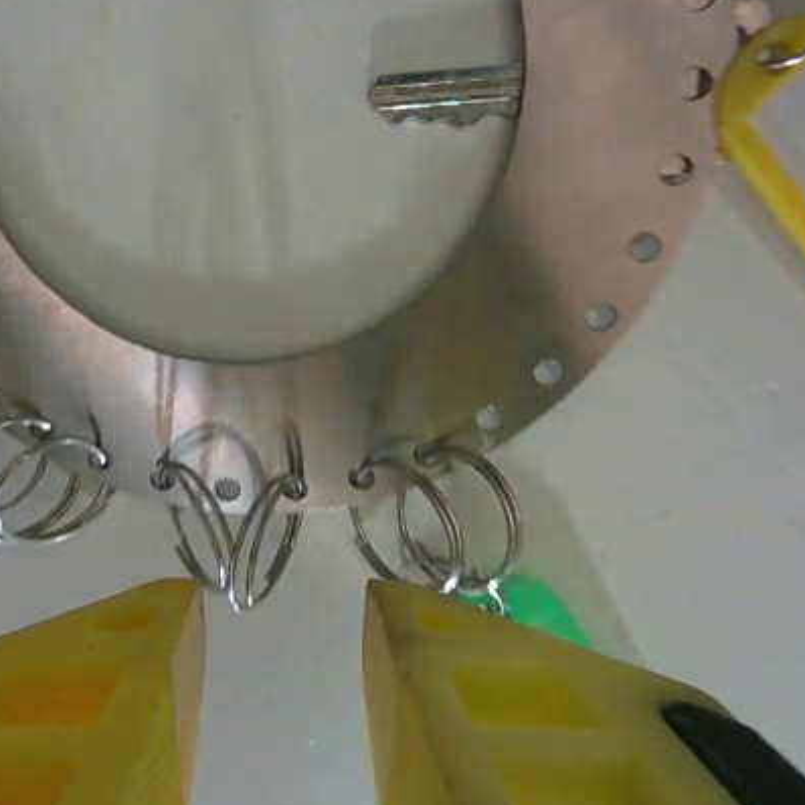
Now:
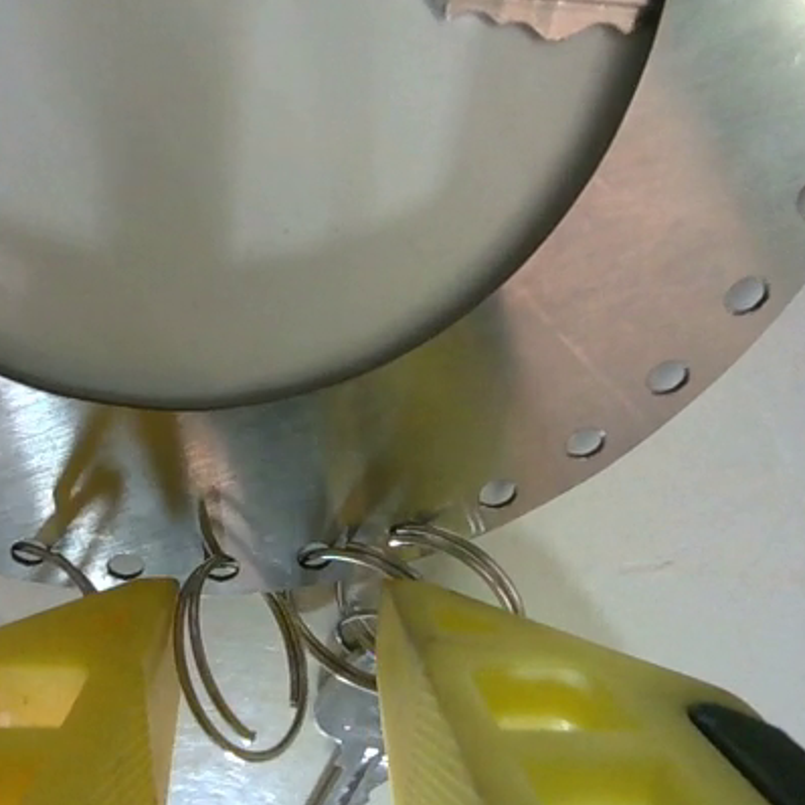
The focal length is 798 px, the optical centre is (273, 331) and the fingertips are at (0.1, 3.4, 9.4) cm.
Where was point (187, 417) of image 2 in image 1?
[261, 368]
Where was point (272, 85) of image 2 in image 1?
[296, 173]
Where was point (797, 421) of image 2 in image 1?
[740, 377]
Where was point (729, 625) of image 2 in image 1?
[742, 571]
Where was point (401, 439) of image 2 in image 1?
[412, 380]
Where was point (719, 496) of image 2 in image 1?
[692, 447]
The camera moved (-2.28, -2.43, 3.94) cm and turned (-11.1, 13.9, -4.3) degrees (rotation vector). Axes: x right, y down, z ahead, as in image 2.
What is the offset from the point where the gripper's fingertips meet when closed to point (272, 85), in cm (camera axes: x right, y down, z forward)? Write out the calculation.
In image 1: (296, 173)
Lens distortion: small
Without the rotation = (296, 173) rotated by (11.1, -13.9, 4.3) degrees = (114, -8)
Shift in x = 114 - 272 = -158 px
Pixels from centre = 114 - 273 = -159 px
Depth = (focal length * move right - pixels from centre * move ahead) / shift = (798 * (-2.28) - (-159) * 3.94) / (-158) = (-1819.44 - (-626.46)) / (-158) = -1192.98 / (-158) = 7.6 cm
Right of the camera = (x - centre x) * depth / focal length = (272 - 273) * 7.6 / 798 = 0.0 cm
Down from the camera = (y - centre y) * depth / focal length = (85 - 331) * 7.6 / 798 = -2.3 cm
Offset = (right, down, depth) - fingertips = (0.0, -2.3, 7.6) - (0.1, 3.4, 9.4) = (-0.1, -5.7, -1.8) cm
Would closing now pinch that exact spot? no
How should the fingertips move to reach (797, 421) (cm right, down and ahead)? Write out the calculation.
In image 1: (740, 377)
Lens distortion: small
Without the rotation = (740, 377) rotated by (11.1, -13.9, 4.3) degrees = (511, 249)
Shift in x = 511 - 797 = -286 px
Pixels from centre = 511 - 273 = 238 px
Depth = (focal length * move right - pixels from centre * move ahead) / shift = (798 * (-2.28) - 238 * 3.94) / (-286) = (-1819.44 - 937.72) / (-286) = -2757.16 / (-286) = 9.6 cm
Right of the camera = (x - centre x) * depth / focal length = (797 - 273) * 9.6 / 798 = 6.3 cm
Down from the camera = (y - centre y) * depth / focal length = (421 - 331) * 9.6 / 798 = 1.1 cm
Offset = (right, down, depth) - fingertips = (6.3, 1.1, 9.6) - (0.1, 3.4, 9.4) = (6.2, -2.3, 0.2) cm
Would closing now pinch that exact spot? no
